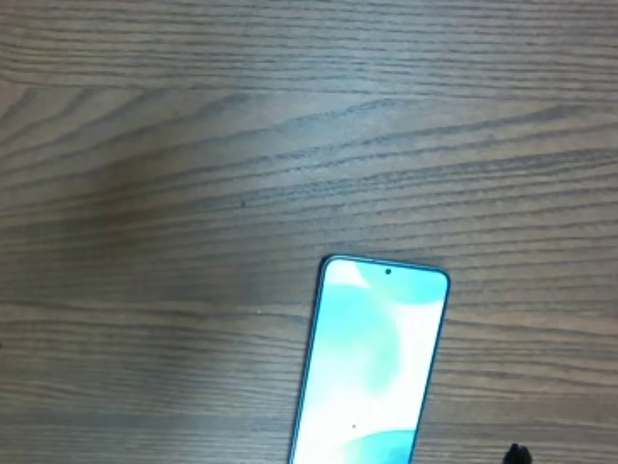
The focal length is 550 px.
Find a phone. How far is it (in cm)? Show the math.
Location: (381, 297)
Endpoints: (305, 374), (425, 393)
Size in the image = √((425 - 305)² + (393 - 374)²) = 121 px
Physical size ≈ 7.4 cm
Depth = focal length × physical size / size in the image = 550 × 7.4 / 121 = 33.6 cm
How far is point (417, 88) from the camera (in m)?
0.302
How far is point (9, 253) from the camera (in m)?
0.320
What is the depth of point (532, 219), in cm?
31.8
